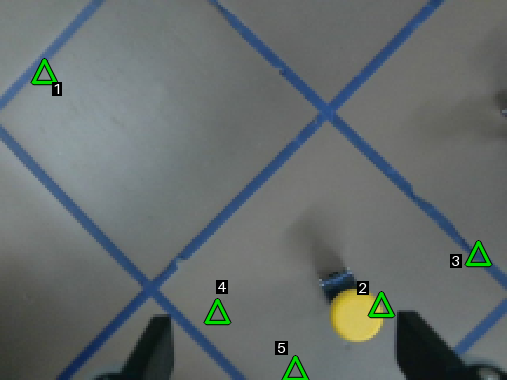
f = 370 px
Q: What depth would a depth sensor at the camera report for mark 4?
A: 35.0 cm.
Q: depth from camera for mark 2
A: 33.7 cm.
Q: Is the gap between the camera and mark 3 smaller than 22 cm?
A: No.
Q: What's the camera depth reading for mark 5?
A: 34.3 cm.
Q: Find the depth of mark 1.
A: 36.7 cm.
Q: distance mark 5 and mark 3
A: 19.9 cm.
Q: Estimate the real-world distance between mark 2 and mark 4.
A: 15.4 cm.
